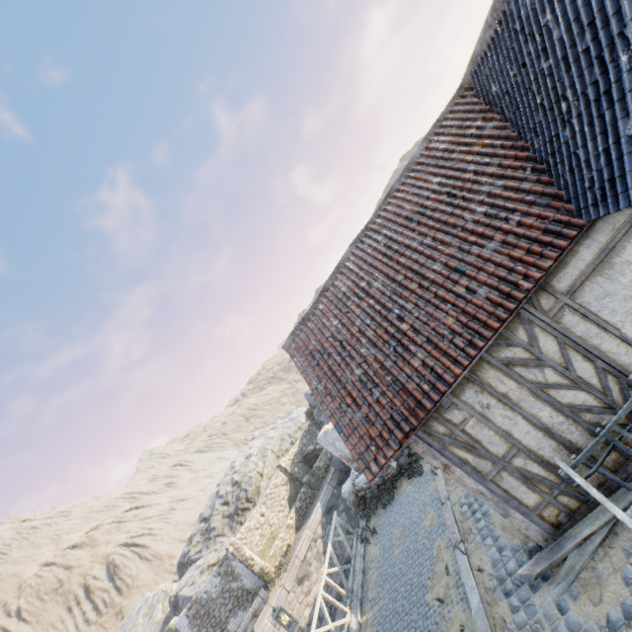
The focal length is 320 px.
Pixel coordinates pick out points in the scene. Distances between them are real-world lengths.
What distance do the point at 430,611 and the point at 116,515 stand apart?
254 feet

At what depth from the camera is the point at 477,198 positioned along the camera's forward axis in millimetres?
6004

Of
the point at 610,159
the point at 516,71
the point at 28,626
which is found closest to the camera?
the point at 610,159

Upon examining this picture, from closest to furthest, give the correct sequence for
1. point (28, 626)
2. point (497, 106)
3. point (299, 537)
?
point (497, 106), point (299, 537), point (28, 626)

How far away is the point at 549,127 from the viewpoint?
491 cm

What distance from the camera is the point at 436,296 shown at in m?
5.94

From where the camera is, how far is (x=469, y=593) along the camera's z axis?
601 cm

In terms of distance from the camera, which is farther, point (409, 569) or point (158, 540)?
point (158, 540)

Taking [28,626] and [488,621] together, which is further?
[28,626]

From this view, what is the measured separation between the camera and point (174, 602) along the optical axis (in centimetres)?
2228

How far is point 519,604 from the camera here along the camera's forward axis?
5129mm

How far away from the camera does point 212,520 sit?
27250 millimetres

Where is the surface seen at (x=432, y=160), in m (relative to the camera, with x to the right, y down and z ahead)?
(2.70, -3.62, 7.35)

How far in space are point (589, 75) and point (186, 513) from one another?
67875 millimetres

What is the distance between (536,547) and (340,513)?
16366 mm

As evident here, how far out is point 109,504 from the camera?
71.7 metres

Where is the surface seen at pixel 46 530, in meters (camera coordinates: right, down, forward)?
(-56.04, 44.73, 65.81)

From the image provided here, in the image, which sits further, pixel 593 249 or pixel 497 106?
pixel 497 106

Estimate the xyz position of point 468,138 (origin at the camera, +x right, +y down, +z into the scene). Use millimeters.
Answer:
(3259, -3786, 6750)

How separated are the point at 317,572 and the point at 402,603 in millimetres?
11610

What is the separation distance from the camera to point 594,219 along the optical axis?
4648 mm

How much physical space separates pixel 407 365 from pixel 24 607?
2873 inches

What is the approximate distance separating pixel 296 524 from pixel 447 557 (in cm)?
1592
